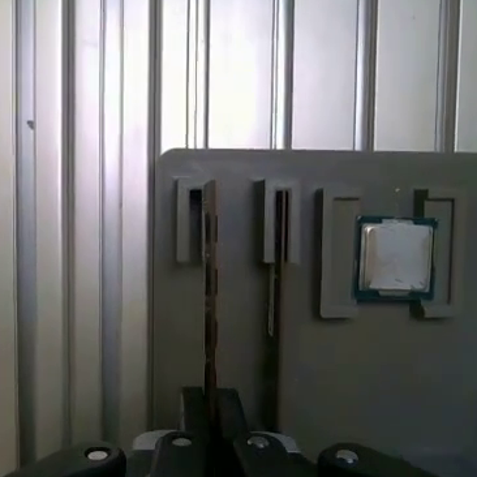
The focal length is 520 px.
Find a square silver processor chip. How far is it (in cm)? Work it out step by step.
Location: (395, 258)
Opposite edges: (394, 294), (397, 220)
Span in pixels = sqrt((397 - 394)^2 + (294 - 220)^2) = 74 px
Real span ≈ 3.3 cm
Distance from the camera = focal length * real span / span in pixels = 520 * 3.3 / 74 = 23.2 cm
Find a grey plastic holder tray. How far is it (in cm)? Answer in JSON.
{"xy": [392, 375], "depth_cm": 23.9}
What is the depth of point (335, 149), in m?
0.24
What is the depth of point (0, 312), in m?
0.24
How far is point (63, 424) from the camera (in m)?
0.24
